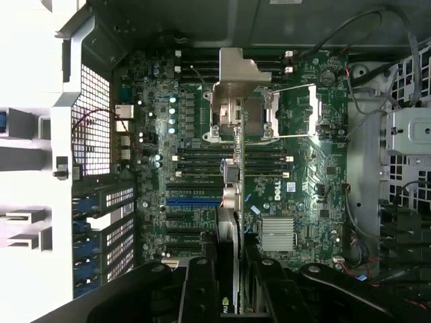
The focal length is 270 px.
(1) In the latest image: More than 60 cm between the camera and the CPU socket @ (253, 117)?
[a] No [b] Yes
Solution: a
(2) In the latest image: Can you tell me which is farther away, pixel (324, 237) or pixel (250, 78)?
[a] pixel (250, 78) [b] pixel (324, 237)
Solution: b
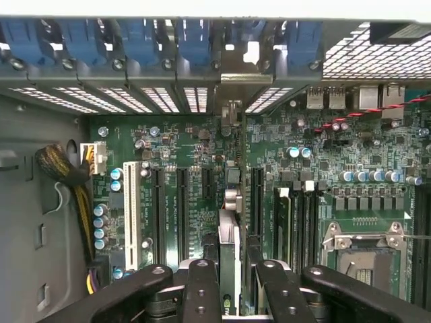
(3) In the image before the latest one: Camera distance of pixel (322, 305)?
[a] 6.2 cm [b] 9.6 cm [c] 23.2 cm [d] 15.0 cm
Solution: b
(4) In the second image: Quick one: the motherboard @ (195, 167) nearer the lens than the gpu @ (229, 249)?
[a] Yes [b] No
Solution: b
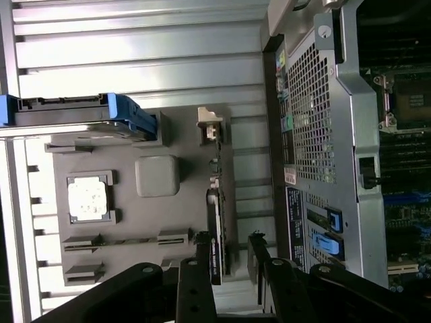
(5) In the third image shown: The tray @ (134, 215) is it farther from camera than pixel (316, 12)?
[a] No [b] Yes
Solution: b
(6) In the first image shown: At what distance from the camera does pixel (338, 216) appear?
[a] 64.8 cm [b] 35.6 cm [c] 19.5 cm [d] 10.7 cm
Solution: b
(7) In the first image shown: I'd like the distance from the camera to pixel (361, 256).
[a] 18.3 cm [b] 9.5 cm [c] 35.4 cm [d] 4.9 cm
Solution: c
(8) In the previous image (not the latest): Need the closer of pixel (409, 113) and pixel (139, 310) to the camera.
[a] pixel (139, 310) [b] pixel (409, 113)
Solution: a
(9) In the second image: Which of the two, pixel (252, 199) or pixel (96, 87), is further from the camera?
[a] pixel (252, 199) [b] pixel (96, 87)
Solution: a
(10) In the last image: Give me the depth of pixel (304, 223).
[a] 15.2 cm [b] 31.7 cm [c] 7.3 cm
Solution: b
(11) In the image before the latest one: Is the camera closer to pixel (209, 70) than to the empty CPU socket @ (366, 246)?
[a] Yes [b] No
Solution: a
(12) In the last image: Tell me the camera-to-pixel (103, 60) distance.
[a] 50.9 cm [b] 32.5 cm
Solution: b
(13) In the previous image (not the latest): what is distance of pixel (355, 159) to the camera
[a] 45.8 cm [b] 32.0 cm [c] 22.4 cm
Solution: c
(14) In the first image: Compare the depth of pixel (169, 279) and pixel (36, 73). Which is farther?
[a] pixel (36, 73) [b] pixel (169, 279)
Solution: a
